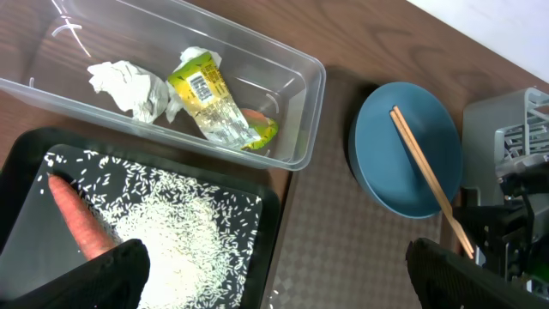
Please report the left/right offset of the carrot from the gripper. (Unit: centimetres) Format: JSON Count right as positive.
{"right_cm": -20.3}
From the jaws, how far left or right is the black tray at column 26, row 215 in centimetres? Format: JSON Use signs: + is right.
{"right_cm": -25.6}
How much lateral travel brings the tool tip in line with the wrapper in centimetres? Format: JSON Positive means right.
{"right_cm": -7.5}
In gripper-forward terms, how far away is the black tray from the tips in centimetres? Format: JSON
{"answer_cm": 15.5}
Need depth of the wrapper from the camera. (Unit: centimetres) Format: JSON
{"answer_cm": 31.6}
